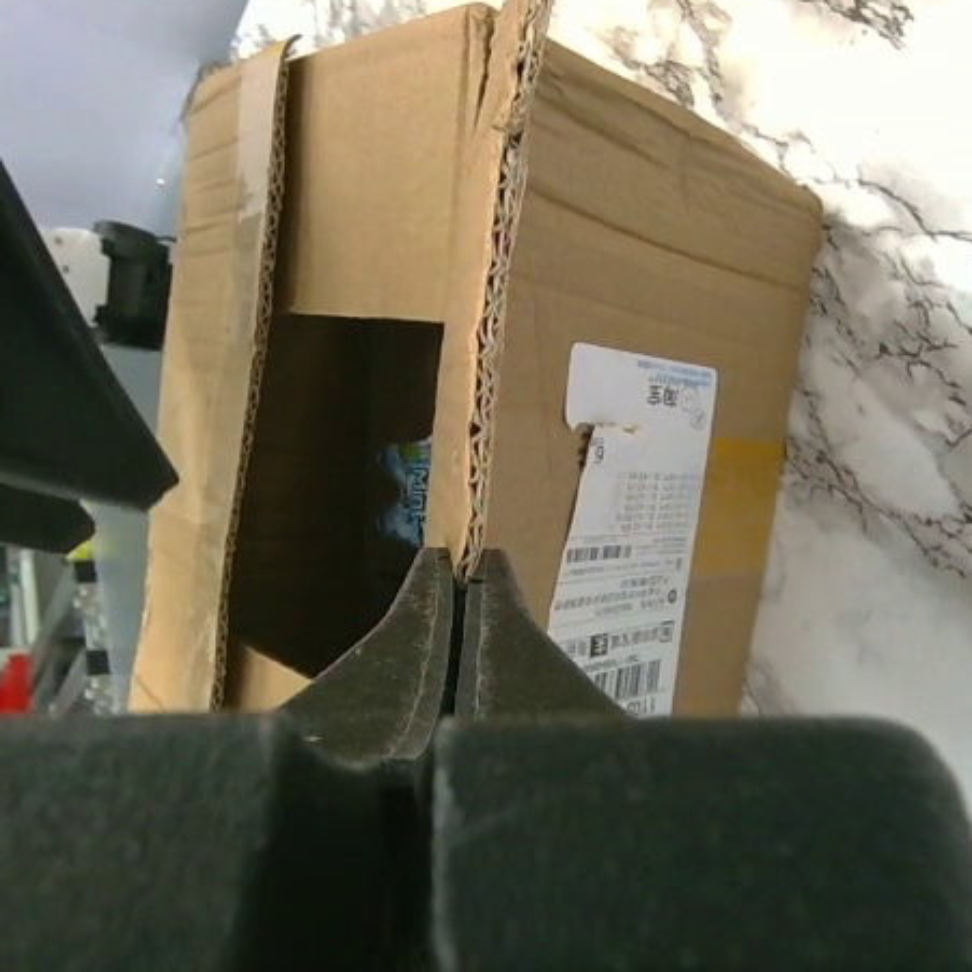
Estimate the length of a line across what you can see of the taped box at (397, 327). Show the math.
Physical size: about 22.0 cm
Endpoints: (171, 306), (794, 366)
Size in the image = sqrt((794 - 171)^2 + (366 - 306)^2) = 626 px
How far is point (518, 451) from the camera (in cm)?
19.9
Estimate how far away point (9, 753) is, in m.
0.034
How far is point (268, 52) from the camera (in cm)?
23.1
